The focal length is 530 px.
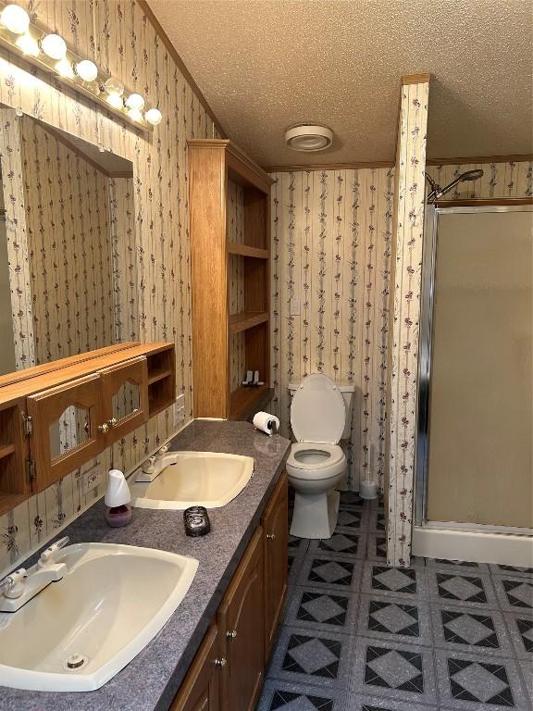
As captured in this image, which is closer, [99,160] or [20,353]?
[20,353]

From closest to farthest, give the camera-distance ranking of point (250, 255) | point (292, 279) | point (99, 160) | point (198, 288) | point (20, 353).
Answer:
point (20, 353), point (99, 160), point (198, 288), point (250, 255), point (292, 279)

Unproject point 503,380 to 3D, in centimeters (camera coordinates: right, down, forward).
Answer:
(130, 13, 292)

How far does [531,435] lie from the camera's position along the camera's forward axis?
2924 mm

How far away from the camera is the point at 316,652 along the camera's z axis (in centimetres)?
223

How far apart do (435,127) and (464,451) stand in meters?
1.83

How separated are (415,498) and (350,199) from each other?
6.54ft

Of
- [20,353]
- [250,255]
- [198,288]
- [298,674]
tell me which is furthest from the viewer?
[250,255]

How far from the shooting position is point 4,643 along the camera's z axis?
1101mm

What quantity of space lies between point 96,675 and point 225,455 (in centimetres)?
120

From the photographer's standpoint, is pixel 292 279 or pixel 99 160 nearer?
pixel 99 160

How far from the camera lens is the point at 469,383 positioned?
2.95 meters

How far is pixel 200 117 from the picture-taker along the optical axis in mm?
2783

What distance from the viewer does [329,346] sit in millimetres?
3828

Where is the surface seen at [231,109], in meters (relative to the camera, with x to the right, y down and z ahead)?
(-0.19, -1.33, 2.89)

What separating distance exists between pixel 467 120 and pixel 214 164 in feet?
4.67

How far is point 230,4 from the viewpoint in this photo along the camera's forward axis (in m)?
2.07

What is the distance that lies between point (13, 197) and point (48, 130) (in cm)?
28

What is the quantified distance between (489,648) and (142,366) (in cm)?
187

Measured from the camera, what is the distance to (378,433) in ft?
12.6

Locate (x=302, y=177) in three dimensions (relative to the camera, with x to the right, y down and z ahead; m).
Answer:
(0.25, -1.23, 3.70)

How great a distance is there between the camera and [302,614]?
2.49 metres

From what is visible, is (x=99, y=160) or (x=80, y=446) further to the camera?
(x=99, y=160)
